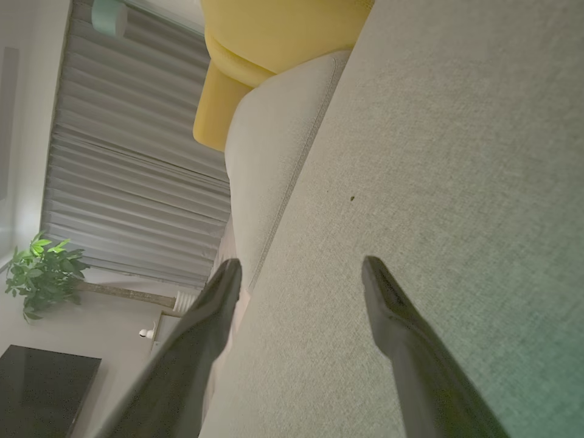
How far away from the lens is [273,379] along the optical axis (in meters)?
0.259

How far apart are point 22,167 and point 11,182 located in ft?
0.706

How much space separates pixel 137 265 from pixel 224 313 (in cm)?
436.6

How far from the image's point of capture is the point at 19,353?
2309 mm

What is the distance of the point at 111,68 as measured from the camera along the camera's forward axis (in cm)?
316.9

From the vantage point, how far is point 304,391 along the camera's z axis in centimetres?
21.0

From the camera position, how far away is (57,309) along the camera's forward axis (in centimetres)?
297.3

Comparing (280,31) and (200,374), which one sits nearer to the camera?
(200,374)

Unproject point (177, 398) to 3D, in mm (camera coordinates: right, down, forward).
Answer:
(-24, 37, 59)

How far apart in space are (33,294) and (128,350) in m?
1.050

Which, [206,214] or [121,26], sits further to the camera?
[206,214]

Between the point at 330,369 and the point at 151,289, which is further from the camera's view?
the point at 151,289

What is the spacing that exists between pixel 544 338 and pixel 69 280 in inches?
152.69

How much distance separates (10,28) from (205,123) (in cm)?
188.2

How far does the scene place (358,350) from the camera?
0.173 metres

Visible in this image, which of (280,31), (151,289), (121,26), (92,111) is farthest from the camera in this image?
(151,289)

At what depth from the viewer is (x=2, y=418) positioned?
1.848 m

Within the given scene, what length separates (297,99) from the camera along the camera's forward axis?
2.076ft

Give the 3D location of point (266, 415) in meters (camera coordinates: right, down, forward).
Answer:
(-0.023, 0.175, 0.252)

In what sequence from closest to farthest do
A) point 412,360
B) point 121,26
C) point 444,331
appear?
point 412,360, point 444,331, point 121,26

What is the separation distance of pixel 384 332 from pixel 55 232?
178.34 inches

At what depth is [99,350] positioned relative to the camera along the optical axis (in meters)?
2.722

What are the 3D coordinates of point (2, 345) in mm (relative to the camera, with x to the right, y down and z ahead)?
(-2456, 1064, 2402)
